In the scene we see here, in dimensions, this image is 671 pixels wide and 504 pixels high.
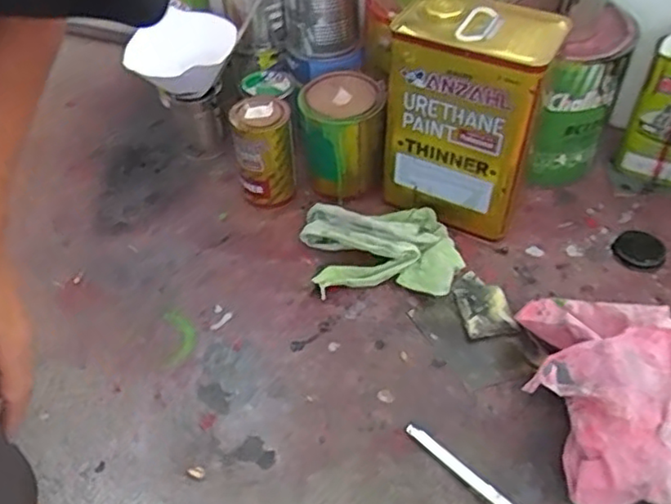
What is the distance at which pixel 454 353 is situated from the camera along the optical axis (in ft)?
2.299

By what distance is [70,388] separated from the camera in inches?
26.82

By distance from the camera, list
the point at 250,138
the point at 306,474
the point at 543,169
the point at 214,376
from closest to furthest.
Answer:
the point at 306,474 → the point at 214,376 → the point at 250,138 → the point at 543,169

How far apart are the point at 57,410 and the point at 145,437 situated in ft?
0.336

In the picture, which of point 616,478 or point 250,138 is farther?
point 250,138

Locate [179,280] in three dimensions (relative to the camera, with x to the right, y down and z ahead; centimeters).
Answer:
(-18.9, 3.4, 78.3)

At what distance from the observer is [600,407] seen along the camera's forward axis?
22.92 inches

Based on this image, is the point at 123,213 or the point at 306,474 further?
the point at 123,213

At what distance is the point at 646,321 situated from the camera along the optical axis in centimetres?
67.6

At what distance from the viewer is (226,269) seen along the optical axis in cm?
80.1

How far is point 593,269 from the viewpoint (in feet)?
2.580

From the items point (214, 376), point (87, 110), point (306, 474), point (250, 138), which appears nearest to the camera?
point (306, 474)

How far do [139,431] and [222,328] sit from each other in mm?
144

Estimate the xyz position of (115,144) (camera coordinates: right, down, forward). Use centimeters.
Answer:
(-33.3, -16.2, 97.2)

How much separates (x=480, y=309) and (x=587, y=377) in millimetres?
156

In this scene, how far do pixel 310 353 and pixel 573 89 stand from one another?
449mm

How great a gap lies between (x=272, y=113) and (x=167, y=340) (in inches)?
11.94

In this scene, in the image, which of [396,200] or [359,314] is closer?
[359,314]

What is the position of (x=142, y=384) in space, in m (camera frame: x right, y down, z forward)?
(-0.204, 0.139, 0.686)

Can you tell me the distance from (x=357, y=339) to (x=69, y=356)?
31.6 cm

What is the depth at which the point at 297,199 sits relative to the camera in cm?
87.7

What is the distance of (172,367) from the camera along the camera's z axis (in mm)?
700

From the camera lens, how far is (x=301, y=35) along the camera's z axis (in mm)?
883
